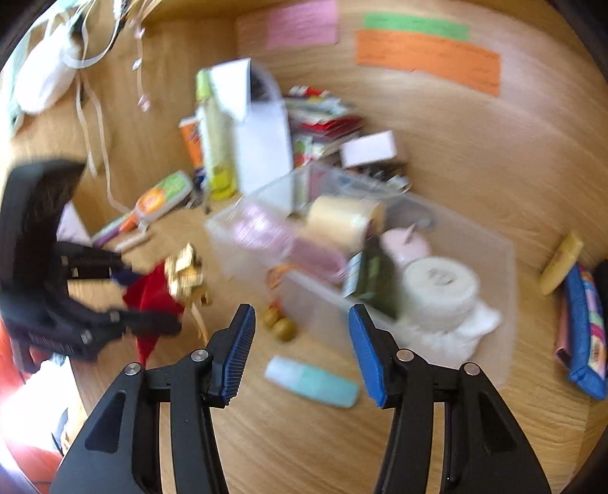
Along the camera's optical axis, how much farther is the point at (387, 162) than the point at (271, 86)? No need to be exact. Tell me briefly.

About 0.06 meters.

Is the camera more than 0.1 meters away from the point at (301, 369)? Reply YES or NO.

YES.

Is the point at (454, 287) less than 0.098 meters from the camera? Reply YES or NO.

NO.

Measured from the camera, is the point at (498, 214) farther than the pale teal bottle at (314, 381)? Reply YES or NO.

YES.

